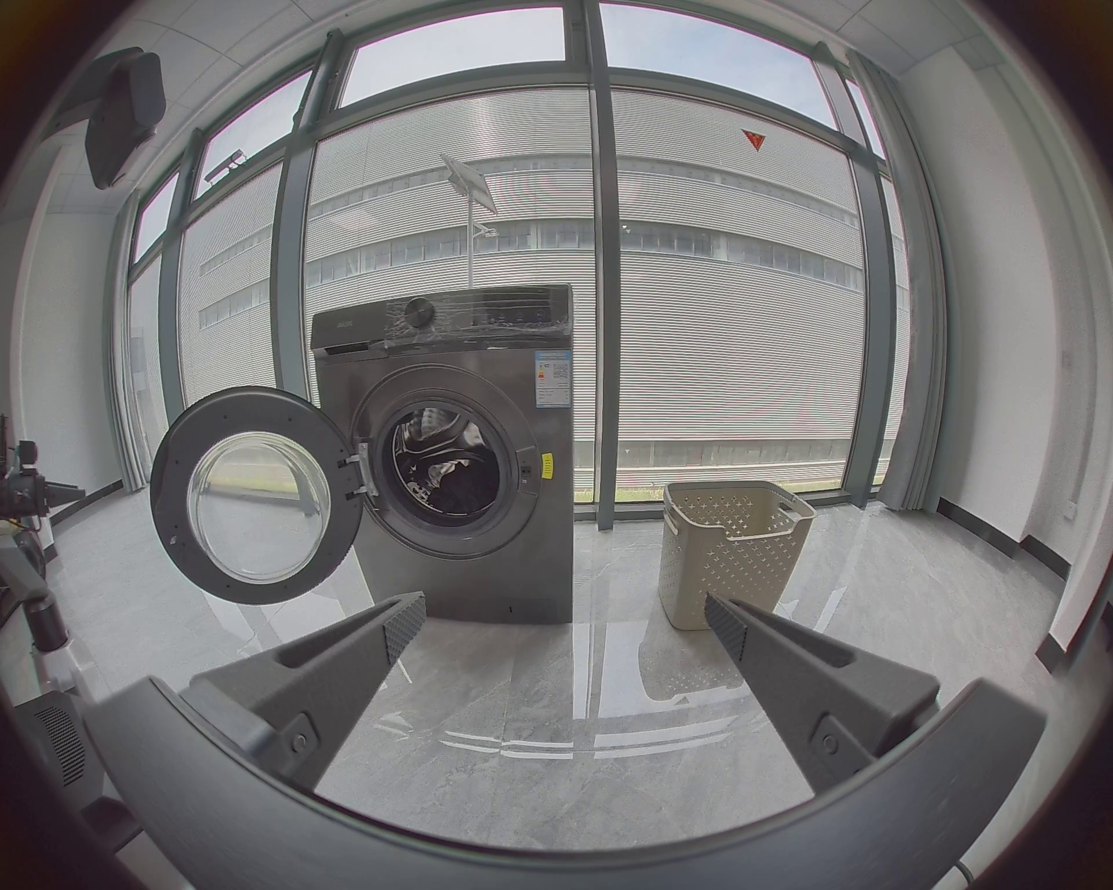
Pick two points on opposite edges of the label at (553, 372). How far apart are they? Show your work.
Real size ≈ 10.7 cm
Edge pixels: (553, 350), (553, 407)
Size in the image = 407 - 350 = 57 px
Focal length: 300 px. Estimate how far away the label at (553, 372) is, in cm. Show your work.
Depth = focal length × real size / size in the image = 300 × 10.7 / 57 = 56.3 cm
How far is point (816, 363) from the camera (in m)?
1.136
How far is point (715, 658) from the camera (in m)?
0.598
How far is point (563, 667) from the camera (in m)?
0.619
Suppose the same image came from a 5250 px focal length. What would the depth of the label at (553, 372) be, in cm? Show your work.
Depth = focal length × real size / size in the image = 5250 × 10.7 / 57 = 985.5 cm
